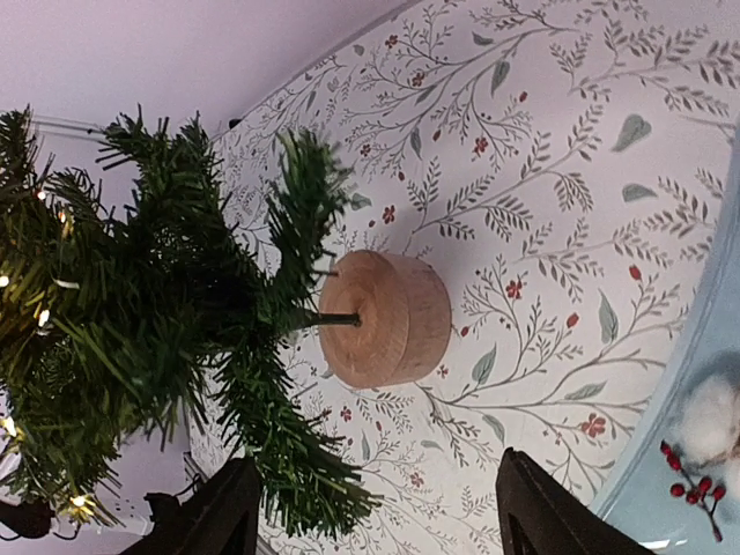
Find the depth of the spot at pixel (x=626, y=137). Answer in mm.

201

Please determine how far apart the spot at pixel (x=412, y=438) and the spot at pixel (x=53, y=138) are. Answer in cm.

90.6

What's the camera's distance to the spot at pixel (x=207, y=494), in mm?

71

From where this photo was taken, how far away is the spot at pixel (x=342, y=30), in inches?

17.4

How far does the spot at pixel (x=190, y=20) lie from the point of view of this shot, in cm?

40.2

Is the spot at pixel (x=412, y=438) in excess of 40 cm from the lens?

No.

